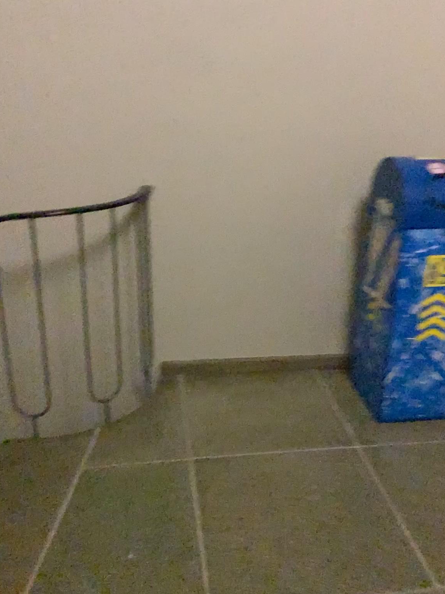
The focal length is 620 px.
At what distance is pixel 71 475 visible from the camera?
7.44ft

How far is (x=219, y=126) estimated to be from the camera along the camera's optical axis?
104 inches

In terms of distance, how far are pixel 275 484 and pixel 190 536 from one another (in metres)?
0.40

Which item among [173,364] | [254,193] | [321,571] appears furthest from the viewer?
[173,364]

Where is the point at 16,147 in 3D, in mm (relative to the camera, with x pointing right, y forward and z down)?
(-849, 2580, -618)

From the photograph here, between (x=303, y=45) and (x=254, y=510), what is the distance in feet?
6.06

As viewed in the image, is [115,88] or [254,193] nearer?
[115,88]

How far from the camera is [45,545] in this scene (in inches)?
75.6

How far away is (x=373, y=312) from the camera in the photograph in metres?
2.52

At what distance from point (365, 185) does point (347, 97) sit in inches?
15.8

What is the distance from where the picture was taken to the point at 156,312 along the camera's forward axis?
2.91m

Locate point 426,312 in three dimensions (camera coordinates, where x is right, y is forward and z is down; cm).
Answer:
(84, 251, 6)

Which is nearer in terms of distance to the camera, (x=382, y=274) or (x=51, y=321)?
(x=382, y=274)

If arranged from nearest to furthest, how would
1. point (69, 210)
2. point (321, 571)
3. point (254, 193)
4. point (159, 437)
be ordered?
point (321, 571)
point (69, 210)
point (159, 437)
point (254, 193)

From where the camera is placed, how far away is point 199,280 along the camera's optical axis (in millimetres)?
2873

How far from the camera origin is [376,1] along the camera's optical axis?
255 cm

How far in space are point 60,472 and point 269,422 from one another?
872 millimetres

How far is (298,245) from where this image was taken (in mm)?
2861

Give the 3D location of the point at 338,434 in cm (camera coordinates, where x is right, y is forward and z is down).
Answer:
(48, 253, 57)

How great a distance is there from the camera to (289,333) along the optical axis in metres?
2.99

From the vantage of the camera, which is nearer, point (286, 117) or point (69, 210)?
point (69, 210)

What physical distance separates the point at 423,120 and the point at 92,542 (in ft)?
7.12

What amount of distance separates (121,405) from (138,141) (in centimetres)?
120
